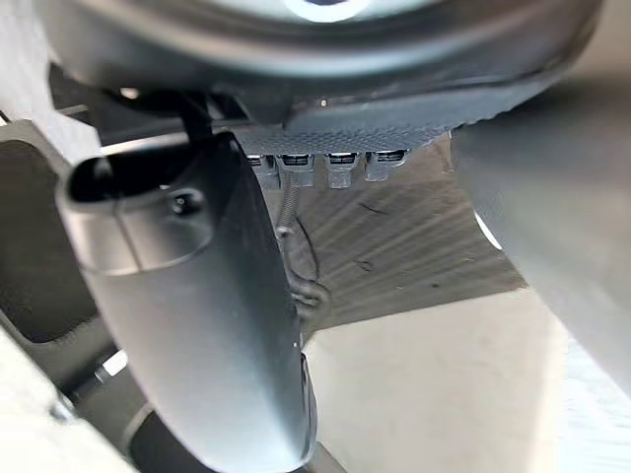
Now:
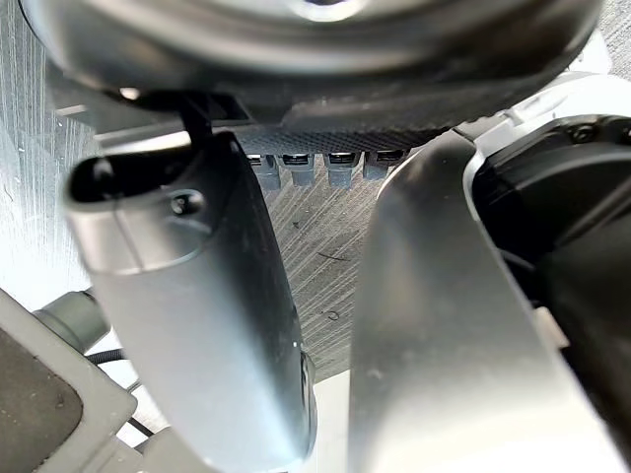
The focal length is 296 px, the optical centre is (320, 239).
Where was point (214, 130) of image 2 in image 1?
on the gripper
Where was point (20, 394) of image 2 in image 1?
hidden
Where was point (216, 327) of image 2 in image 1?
moved
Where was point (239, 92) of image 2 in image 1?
on the gripper
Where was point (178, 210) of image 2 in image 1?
on the gripper
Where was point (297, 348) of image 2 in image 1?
on the gripper
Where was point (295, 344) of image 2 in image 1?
on the gripper
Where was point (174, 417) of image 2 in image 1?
on the gripper
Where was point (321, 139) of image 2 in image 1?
on the gripper
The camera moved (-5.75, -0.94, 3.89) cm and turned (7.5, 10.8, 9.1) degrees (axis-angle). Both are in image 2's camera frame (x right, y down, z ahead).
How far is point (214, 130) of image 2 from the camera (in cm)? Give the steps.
In image 1: it moves with the camera, so can't triangulate
Depth ≈ 6.3 cm
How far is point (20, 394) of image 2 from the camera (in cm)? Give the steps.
In image 1: hidden, so can't triangulate
Depth ≈ 21.1 cm
